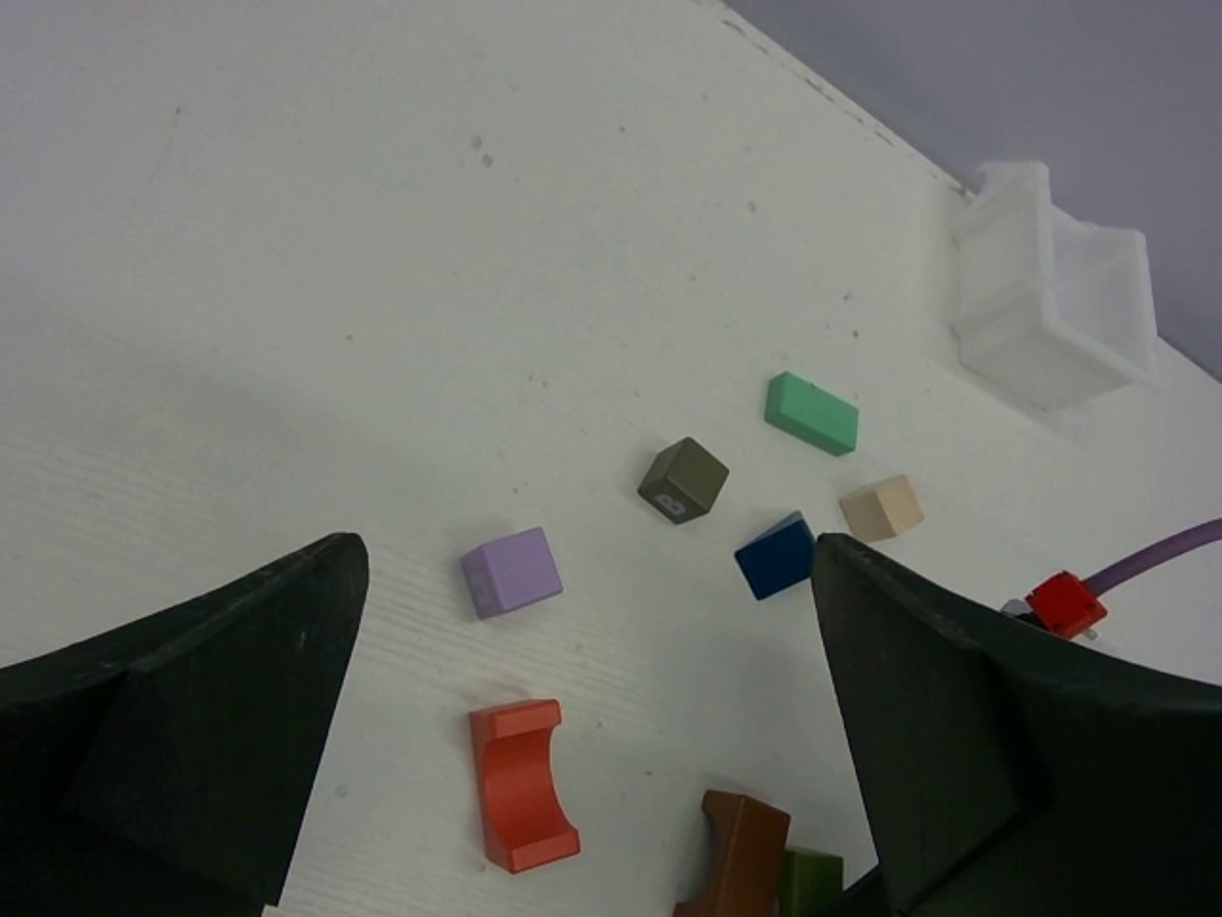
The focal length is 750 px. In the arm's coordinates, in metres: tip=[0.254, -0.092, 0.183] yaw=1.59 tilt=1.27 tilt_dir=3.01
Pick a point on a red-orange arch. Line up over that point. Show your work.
Red-orange arch: at (520, 784)
Spot straight below the gripper: (393, 681)
Offset right in the image: about 0.053 m
Offset up in the image: about -0.039 m
Image right, in the arm's axes = (cos(yaw), sin(yaw)) = (cos(1.59), sin(1.59)) = (-0.019, 1.000)
Image up, in the arm's axes = (-sin(yaw), cos(yaw)) = (-1.000, -0.019)
Move = offset right * image right + offset up * image up = 0.053 * (-0.019, 1.000) + (-0.039) * (-1.000, -0.019) = (0.038, 0.054) m
New position = tip + move = (0.254, -0.092) + (0.038, 0.054) = (0.292, -0.038) m
Length of the move = sqrt(0.038^2 + 0.054^2) = 0.066 m
Lined up before moving (within 0.02 m)? 0.066 >= 0.02, so no
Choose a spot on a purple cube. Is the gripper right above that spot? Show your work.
Purple cube: at (512, 570)
Spot straight below the gripper: (393, 681)
Offset right in the image: about 0.038 m
Offset up in the image: about 0.043 m
Image right, in the arm's axes = (cos(yaw), sin(yaw)) = (cos(1.59), sin(1.59)) = (-0.019, 1.000)
Image up, in the arm's axes = (-sin(yaw), cos(yaw)) = (-1.000, -0.019)
Move = offset right * image right + offset up * image up = 0.038 * (-0.019, 1.000) + 0.043 * (-1.000, -0.019) = (-0.044, 0.037) m
New position = tip + move = (0.254, -0.092) + (-0.044, 0.037) = (0.210, -0.055) m
Length of the move = sqrt((-0.044)^2 + 0.037^2) = 0.057 m
Lined up (within 0.02 m)? 0.057 >= 0.02, so no
